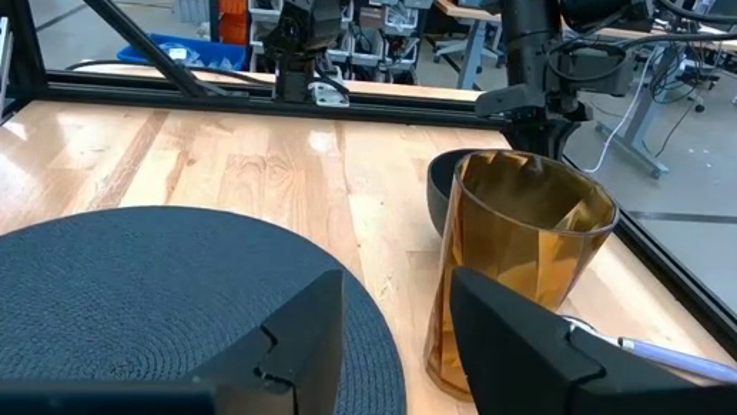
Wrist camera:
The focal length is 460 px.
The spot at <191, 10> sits 2538 millimetres from the camera.
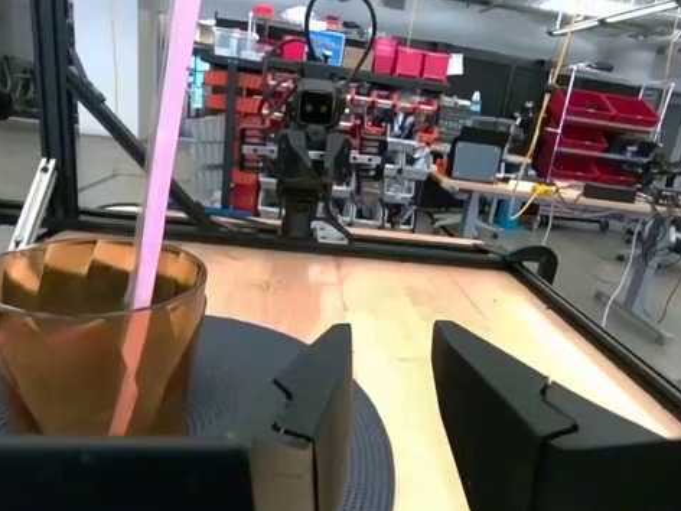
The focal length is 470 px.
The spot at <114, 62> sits 4687 millimetres from the camera.
